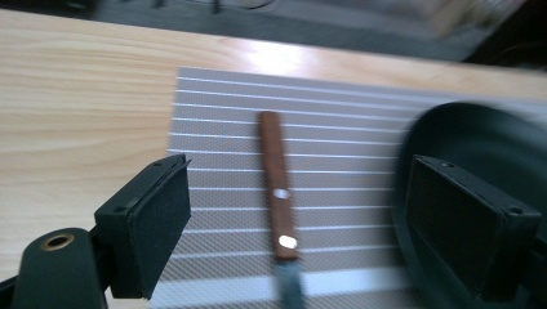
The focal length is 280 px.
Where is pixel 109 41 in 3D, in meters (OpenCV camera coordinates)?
(-0.128, -0.088, 0.216)

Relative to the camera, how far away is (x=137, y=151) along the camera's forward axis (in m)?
0.173

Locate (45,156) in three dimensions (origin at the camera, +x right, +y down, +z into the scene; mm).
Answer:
(-131, 1, 160)

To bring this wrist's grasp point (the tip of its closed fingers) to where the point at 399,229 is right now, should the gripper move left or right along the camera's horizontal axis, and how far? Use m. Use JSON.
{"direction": "right", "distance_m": 0.058}

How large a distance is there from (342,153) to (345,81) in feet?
0.256

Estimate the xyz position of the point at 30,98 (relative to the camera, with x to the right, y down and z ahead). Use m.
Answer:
(-0.155, -0.036, 0.177)

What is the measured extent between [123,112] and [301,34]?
1.356 meters

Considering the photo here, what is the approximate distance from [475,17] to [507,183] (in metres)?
1.961

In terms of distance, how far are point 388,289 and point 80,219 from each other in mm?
173

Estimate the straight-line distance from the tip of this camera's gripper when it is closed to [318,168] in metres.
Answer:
0.082

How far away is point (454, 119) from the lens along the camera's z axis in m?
0.213

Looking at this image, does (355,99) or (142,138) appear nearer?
(142,138)

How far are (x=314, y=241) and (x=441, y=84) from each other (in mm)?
217

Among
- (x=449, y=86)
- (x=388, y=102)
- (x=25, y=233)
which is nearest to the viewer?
(x=25, y=233)

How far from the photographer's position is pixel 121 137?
17.6 cm

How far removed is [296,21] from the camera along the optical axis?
143.5 cm

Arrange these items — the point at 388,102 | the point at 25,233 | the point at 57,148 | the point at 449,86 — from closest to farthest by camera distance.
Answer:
the point at 25,233, the point at 57,148, the point at 388,102, the point at 449,86

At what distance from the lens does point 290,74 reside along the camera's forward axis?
23.8 cm

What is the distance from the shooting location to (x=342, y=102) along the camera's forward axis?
0.232 m

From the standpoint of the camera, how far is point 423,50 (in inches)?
61.18

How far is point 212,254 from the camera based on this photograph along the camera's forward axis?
0.150m

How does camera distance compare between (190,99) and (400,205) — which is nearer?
(400,205)

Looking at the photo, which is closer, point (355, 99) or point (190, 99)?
point (190, 99)

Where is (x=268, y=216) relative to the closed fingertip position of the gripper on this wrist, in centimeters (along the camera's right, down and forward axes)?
(-1.2, 3.0, 5.3)

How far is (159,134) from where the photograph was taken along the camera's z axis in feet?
0.596

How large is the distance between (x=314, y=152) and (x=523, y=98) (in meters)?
0.255

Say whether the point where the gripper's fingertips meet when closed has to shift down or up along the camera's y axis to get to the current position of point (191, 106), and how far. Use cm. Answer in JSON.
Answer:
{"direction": "up", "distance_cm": 4.2}
